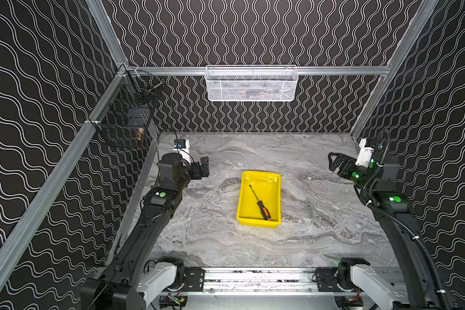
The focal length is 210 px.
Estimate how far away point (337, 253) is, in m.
0.822
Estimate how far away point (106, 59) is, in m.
0.843
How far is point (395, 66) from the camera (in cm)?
91.8
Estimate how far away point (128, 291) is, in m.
0.383
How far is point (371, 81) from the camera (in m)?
1.010
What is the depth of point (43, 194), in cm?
54.4
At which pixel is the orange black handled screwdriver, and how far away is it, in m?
(265, 212), 0.895 m
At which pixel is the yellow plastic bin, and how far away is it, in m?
(267, 186), 1.007 m
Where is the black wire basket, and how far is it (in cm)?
(124, 120), 95.4 cm
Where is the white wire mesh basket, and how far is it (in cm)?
(260, 83), 61.6 cm
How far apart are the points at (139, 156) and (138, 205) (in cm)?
29.2
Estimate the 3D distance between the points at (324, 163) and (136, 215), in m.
0.941
